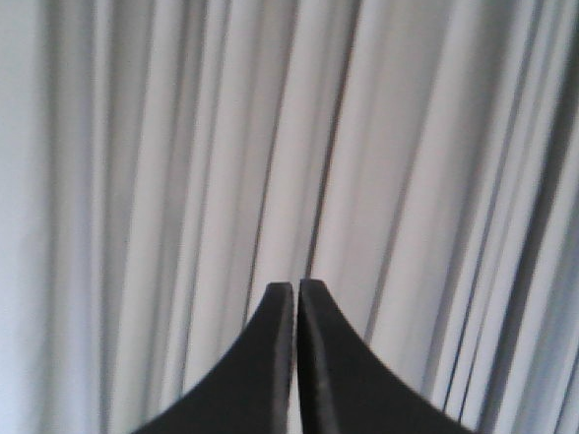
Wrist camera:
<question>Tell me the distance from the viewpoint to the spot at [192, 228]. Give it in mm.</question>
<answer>911 mm.</answer>
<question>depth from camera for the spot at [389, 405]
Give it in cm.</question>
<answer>Approximately 6.9 cm.</answer>
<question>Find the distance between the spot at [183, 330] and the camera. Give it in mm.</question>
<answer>Roughly 970 mm from the viewpoint.</answer>
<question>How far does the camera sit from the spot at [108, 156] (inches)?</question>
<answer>It's about 34.8 in away.</answer>
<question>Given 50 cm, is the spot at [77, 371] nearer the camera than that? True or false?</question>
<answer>false</answer>
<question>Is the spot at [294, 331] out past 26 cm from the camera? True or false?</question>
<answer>false</answer>
